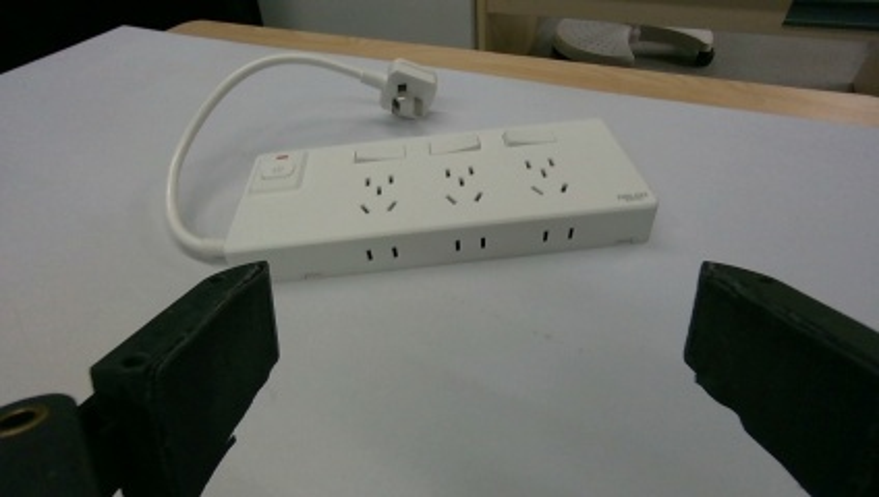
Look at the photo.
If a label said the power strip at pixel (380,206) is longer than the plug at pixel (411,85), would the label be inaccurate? No.
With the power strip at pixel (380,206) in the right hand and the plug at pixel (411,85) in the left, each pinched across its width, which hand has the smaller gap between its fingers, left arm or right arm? Left arm.
